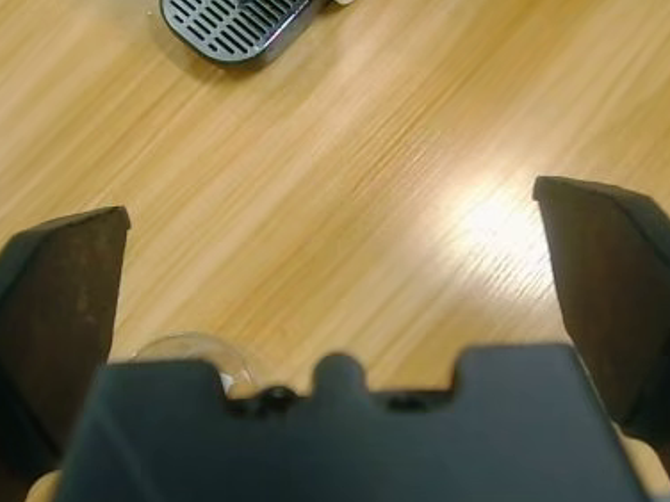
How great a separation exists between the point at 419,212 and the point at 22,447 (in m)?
0.292

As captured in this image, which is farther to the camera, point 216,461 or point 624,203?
point 624,203

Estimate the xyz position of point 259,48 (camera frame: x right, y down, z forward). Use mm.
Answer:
(-49, -132, 343)

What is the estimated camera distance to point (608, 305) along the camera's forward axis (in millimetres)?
98

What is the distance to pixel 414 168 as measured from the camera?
14.02 inches

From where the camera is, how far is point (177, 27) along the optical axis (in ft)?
1.129

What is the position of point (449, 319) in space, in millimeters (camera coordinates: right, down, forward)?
(74, 44, 341)

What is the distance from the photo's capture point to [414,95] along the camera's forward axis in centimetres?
36.4

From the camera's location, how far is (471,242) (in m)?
0.349

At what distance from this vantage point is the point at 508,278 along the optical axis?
345 mm

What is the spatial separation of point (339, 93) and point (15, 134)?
224mm

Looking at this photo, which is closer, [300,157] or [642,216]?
[642,216]

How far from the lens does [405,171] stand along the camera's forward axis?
1.167 feet

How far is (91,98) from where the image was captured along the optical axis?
0.361m

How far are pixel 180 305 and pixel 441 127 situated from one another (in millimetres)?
210

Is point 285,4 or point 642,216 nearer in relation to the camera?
point 642,216

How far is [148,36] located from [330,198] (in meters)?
0.174

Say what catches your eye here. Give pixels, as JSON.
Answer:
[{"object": "glass", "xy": [196, 349]}]
